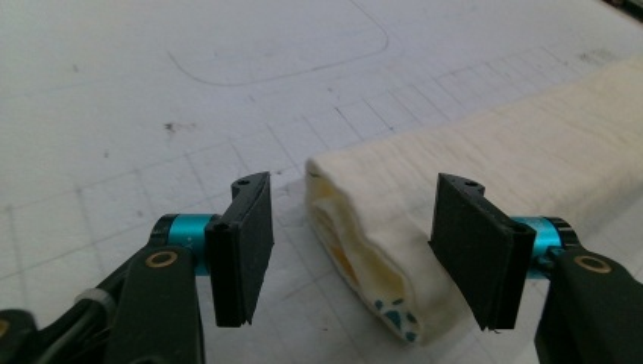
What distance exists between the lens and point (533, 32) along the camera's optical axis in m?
0.290

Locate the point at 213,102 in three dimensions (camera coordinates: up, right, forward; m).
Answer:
(0.039, -0.053, 0.160)

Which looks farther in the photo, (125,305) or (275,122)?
(275,122)

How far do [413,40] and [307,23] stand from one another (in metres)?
0.077

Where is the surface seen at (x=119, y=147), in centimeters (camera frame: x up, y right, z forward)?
(1.4, -8.3, 13.4)

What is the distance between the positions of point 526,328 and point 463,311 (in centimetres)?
5.5

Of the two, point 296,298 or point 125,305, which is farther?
point 296,298

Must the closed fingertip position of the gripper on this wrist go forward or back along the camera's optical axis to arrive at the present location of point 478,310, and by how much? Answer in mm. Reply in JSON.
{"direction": "back", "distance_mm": 38}

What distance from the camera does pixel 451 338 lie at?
0.380ft

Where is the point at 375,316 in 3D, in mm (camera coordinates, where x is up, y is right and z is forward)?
(-47, 19, 115)

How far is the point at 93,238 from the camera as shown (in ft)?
0.364

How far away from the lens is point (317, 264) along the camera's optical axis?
12.2 centimetres

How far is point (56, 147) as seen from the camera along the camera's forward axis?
0.420 ft

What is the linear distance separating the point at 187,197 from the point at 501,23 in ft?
0.987

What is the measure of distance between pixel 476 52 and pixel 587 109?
9.5 centimetres

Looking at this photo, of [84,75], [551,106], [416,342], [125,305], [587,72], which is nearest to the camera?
[125,305]

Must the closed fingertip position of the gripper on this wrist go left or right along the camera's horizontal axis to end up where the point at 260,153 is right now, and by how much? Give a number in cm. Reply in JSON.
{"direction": "left", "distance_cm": 3.7}

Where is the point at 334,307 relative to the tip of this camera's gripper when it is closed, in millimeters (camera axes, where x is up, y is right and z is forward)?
(-36, -5, 1)

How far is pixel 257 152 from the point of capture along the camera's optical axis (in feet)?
0.482

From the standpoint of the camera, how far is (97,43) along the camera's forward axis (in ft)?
0.550

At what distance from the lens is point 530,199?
0.361 ft

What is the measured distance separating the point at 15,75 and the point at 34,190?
0.218 feet

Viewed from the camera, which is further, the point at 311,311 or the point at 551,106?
the point at 551,106

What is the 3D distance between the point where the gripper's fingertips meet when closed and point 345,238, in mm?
12

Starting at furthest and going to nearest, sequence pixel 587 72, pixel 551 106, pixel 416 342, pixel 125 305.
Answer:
pixel 587 72 → pixel 551 106 → pixel 416 342 → pixel 125 305

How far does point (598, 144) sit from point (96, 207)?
21.8 cm

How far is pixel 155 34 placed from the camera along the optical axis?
181 mm
